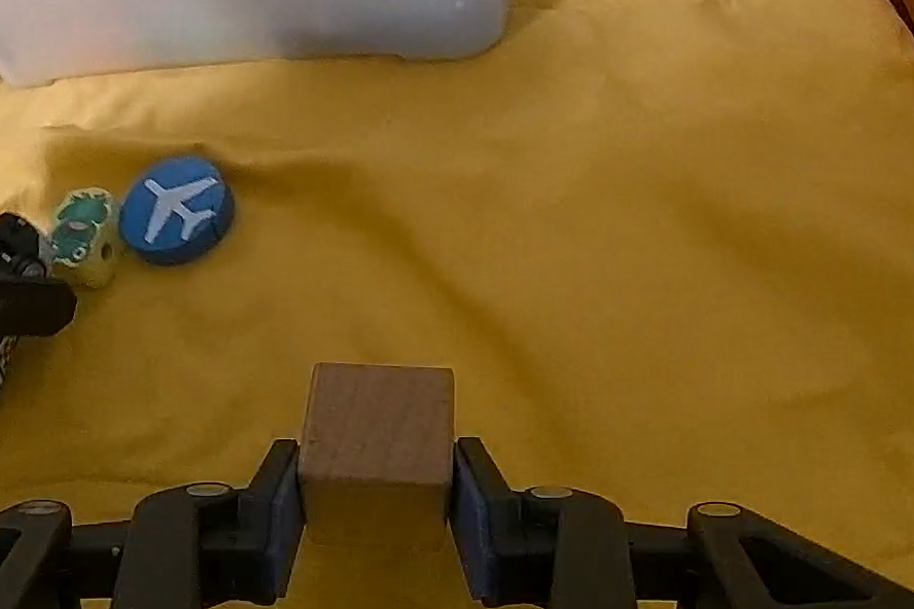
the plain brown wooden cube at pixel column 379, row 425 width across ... 2.5 cm.
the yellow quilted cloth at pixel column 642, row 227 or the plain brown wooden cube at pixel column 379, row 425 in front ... The plain brown wooden cube.
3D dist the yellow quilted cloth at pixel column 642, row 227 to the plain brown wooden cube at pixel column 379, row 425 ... 10.9 cm.
